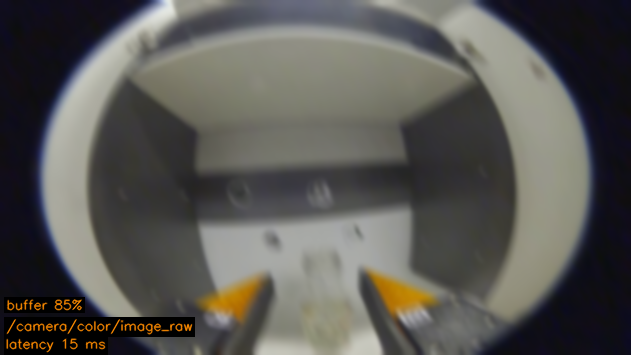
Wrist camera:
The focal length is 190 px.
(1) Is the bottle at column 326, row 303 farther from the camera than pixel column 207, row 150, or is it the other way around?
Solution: Pixel column 207, row 150
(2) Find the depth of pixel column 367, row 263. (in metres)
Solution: Roughly 0.385 metres
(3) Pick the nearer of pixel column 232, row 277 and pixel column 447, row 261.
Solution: Pixel column 447, row 261
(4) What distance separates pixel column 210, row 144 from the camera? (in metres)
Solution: Roughly 0.367 metres
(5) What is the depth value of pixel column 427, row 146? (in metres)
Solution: Roughly 0.347 metres
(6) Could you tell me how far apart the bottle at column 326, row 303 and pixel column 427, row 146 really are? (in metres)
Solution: Roughly 0.382 metres
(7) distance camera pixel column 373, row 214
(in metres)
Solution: Roughly 0.400 metres
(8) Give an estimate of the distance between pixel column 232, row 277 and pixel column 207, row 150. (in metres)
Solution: Roughly 0.338 metres
